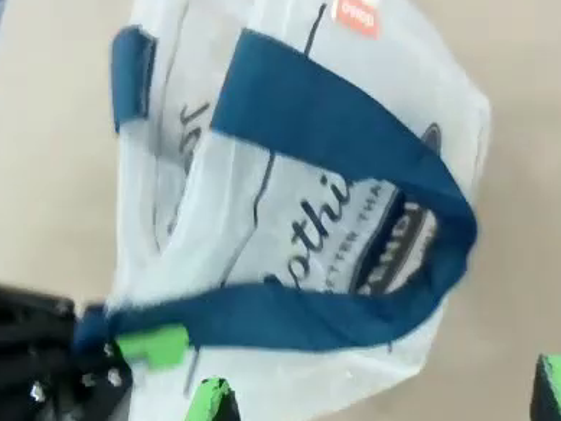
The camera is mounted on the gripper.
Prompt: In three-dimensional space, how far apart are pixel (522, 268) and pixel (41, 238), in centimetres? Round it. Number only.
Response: 61

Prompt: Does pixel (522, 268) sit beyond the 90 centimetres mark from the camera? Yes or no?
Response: No

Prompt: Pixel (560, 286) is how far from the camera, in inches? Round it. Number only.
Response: 15

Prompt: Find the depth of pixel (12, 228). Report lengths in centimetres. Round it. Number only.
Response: 72

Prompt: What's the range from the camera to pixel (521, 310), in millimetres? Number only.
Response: 402

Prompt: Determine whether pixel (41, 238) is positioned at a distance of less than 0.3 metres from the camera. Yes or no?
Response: No

